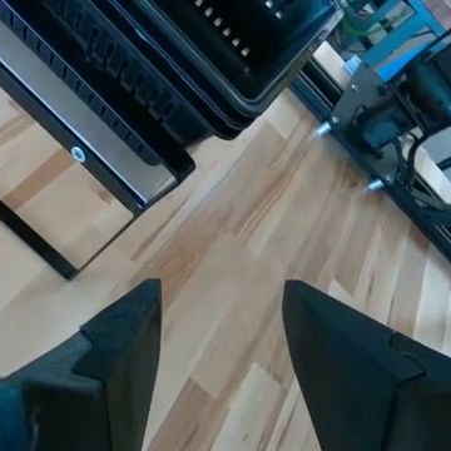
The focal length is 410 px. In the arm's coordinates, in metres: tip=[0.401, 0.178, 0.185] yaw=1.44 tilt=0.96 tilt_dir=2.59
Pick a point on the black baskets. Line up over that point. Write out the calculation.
Black baskets: at (228, 51)
Where the gripper would land: (55, 385)
Gap right in the image ≈ 0.025 m
Gap up in the image ≈ 0.146 m
Image right, in the arm's axes = (cos(yaw), sin(yaw)) = (cos(1.44), sin(1.44)) = (0.130, 0.991)
Image up, in the arm's axes = (-sin(yaw), cos(yaw)) = (-0.991, 0.130)
Move = gap right × image right + gap up × image up = 0.025 × (0.130, 0.991) + 0.146 × (-0.991, 0.130) = (-0.141, 0.044) m
New position = tip + move = (0.401, 0.178) + (-0.141, 0.044) = (0.260, 0.222) m
Length of the move = √((-0.141)² + 0.044²) = 0.148 m
Lined up already (within 0.02 m)? 0.148 ≥ 0.02, so no
